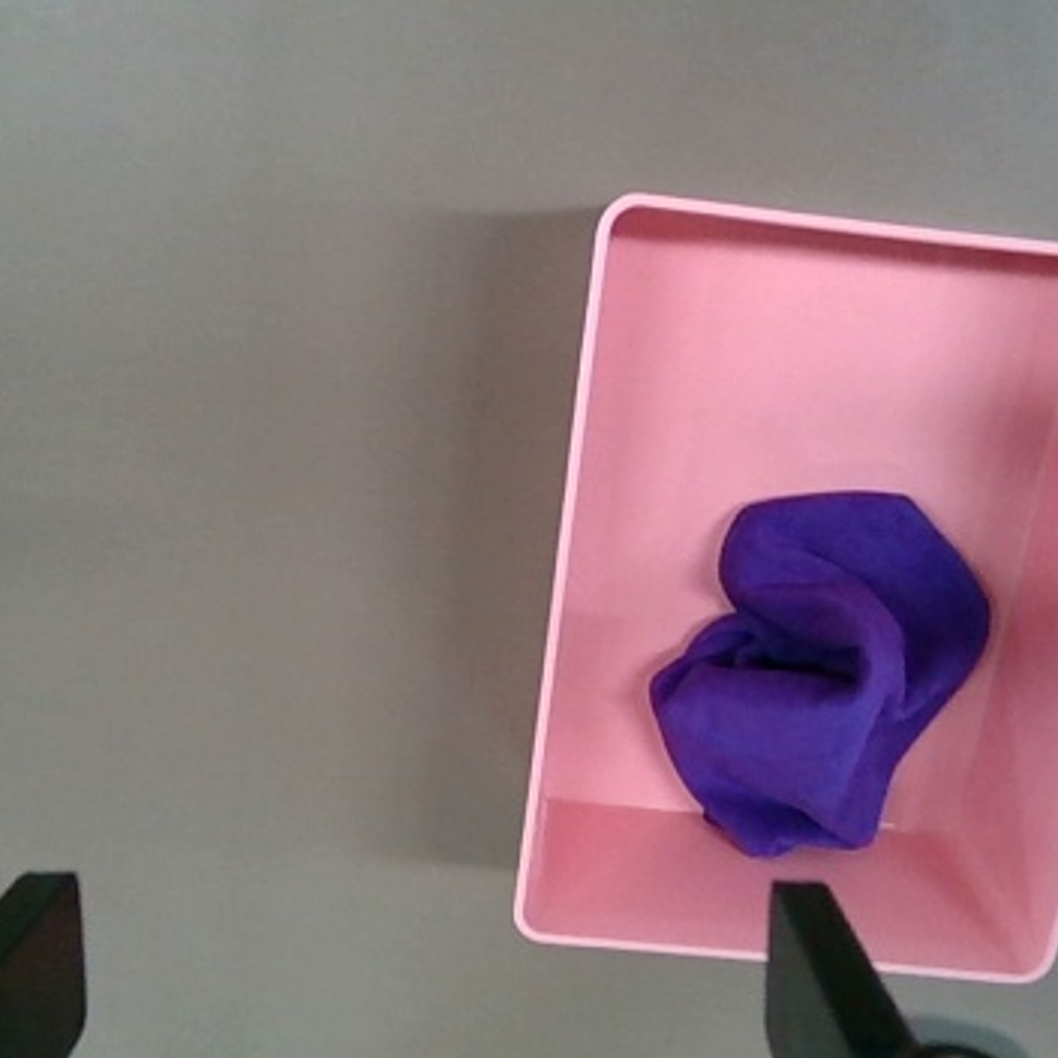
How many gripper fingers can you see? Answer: Two fingers
Would a 0.05 meters slot accommodate the cloth at pixel (822,674) widthwise? Answer: no
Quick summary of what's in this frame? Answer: A crumpled purple cloth lies in a pink rectangular bin on a plain grey surface, with two dark gripper fingers at the bottom edge.
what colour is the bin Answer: The bin is pink.
Length of the cloth at pixel (822,674) (longest side)? Answer in a sentence. Answer: The longest visible dimension of the cloth at pixel (822,674) is 0.186 meters.
